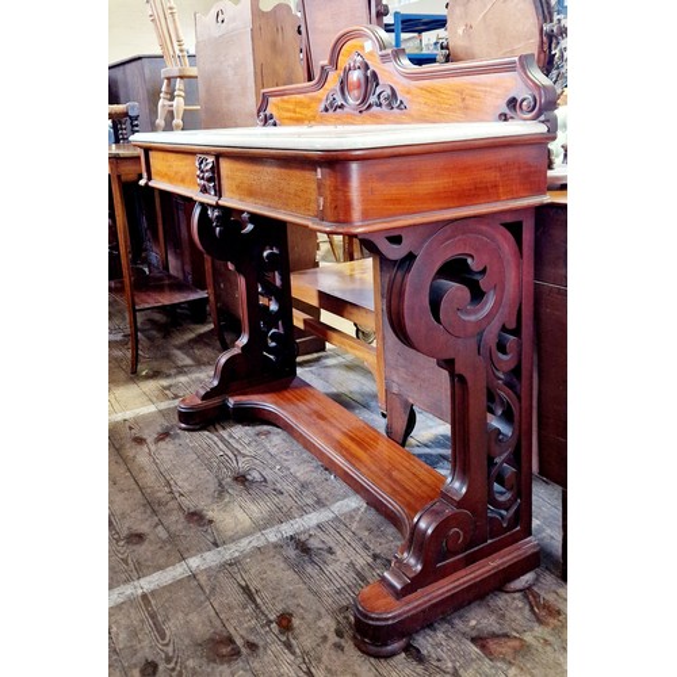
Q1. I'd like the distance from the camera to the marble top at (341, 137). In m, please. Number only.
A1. 1.692

